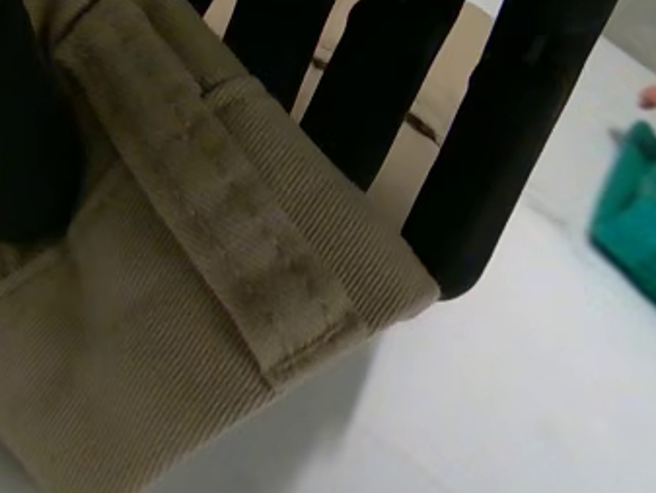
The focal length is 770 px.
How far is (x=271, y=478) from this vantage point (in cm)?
13.9

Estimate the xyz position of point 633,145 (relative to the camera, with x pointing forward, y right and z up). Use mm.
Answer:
(396, 144, 48)

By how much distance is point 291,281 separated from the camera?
0.096 m

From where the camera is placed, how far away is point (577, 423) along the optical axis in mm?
210

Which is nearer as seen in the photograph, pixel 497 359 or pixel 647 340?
pixel 497 359

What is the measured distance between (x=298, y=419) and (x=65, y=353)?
0.059 metres

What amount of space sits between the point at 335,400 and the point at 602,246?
0.173 m

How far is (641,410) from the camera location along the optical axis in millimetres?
234

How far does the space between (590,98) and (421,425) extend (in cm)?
33.3

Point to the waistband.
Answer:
[174,324]

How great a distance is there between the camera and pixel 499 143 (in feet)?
0.421

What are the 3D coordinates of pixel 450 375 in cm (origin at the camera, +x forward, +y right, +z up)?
(19.4, 2.9, -3.2)

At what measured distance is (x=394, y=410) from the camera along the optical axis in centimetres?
17.2

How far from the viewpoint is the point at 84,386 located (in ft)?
0.349

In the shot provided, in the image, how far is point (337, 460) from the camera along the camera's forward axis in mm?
152

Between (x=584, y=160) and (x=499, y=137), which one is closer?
(x=499, y=137)

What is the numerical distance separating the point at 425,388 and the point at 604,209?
16.9 cm
